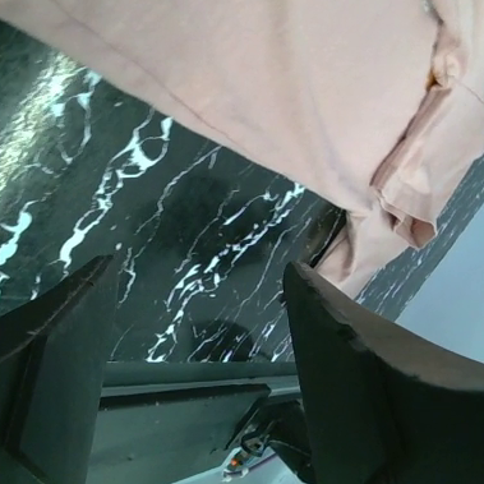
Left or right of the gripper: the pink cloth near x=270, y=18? right
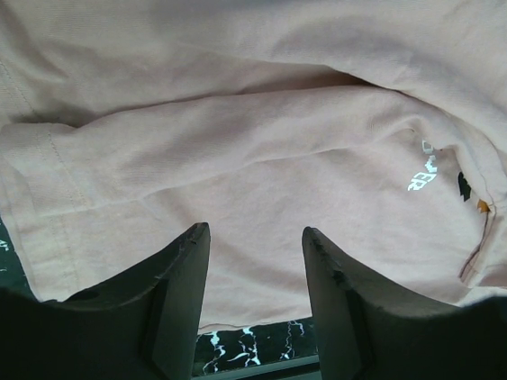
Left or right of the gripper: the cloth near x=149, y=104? left
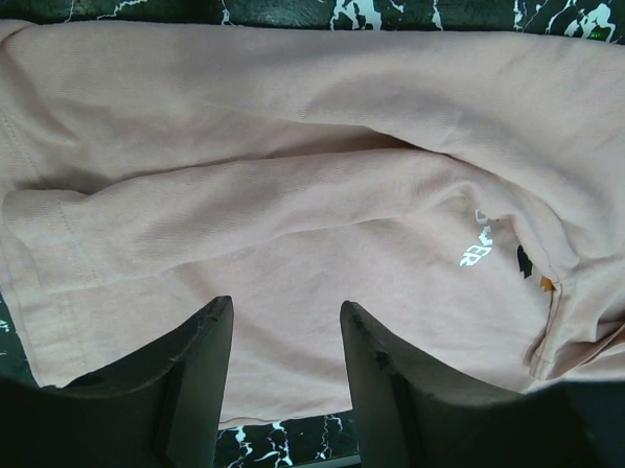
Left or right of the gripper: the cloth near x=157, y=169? left
